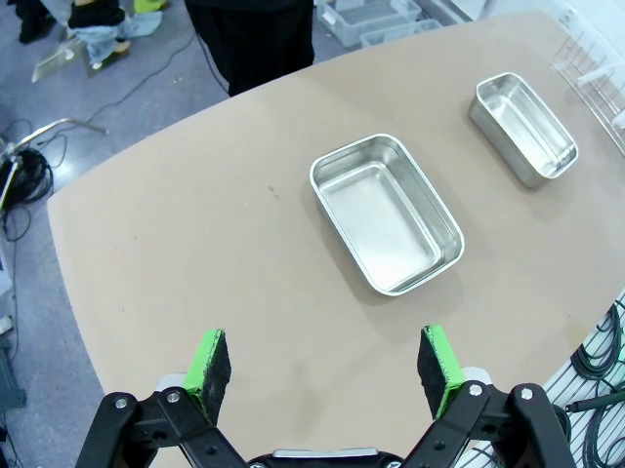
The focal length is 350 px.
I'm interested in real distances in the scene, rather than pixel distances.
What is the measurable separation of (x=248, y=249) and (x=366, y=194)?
16.6 cm

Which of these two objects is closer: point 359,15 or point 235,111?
point 235,111

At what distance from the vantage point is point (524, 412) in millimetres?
77

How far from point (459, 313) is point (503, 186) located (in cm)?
20.5

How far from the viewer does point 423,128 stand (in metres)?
0.491

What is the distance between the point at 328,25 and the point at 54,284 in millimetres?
1872

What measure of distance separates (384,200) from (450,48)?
1.180 feet

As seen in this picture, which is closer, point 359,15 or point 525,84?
point 525,84

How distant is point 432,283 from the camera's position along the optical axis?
16.55 inches

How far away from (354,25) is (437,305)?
5.426 feet

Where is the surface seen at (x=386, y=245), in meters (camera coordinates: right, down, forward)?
(0.091, 0.007, 0.431)

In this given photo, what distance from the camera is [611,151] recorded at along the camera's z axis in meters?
0.513

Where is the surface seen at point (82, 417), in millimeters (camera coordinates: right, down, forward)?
(-897, 699, 1052)

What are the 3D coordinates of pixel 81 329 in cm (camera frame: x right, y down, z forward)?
(-30.2, 11.8, 38.6)

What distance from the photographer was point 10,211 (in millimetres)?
1305

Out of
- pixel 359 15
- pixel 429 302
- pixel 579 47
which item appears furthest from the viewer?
pixel 359 15

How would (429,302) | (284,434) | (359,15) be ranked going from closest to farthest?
(284,434)
(429,302)
(359,15)

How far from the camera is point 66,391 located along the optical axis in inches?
42.54

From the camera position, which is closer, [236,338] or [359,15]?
[236,338]

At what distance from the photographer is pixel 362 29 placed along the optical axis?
163.4cm

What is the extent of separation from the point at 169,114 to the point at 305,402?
1.501m

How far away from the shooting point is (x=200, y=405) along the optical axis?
0.311 feet

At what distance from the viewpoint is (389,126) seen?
489mm
